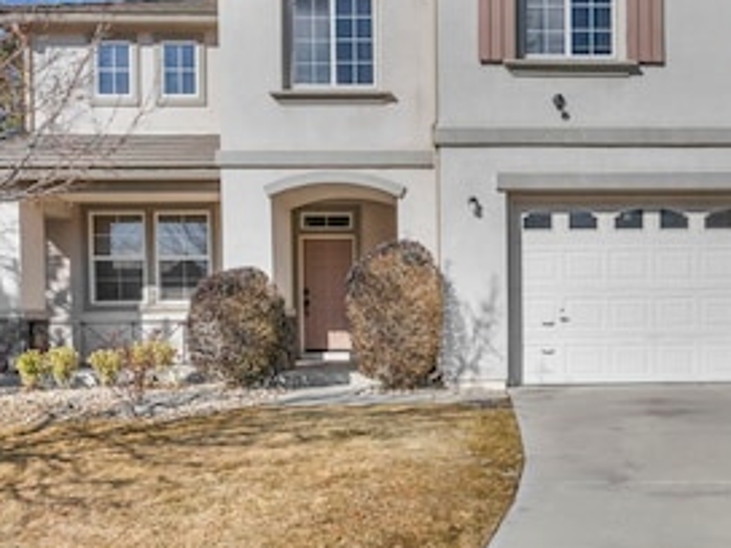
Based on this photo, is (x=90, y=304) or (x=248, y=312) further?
(x=90, y=304)

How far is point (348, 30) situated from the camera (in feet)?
43.8

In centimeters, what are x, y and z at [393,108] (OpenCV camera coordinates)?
(47, -246, 1300)

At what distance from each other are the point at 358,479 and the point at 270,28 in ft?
28.8

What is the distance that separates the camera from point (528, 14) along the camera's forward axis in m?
11.8

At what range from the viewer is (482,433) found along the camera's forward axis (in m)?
7.94

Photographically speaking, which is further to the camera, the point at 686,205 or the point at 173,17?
the point at 173,17

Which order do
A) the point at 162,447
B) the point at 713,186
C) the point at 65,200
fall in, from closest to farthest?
the point at 162,447 < the point at 713,186 < the point at 65,200

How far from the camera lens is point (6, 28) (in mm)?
7588

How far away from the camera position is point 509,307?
37.2ft

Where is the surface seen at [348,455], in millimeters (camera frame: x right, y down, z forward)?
(-134, 1556, 7167)

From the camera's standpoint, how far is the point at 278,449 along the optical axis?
7593mm

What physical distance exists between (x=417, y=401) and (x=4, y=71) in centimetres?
560

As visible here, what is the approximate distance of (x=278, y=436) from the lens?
823cm

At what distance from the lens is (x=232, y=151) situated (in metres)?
13.1

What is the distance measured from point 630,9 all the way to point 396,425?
6.70 metres

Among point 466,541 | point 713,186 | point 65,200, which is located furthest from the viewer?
point 65,200

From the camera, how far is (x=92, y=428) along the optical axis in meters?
9.34

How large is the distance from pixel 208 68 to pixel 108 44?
1636 millimetres

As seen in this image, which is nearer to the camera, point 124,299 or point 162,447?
point 162,447

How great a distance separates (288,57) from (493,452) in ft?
26.7

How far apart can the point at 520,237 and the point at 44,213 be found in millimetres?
8356

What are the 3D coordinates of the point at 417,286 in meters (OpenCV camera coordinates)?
(0.73, 0.17, 11.29)
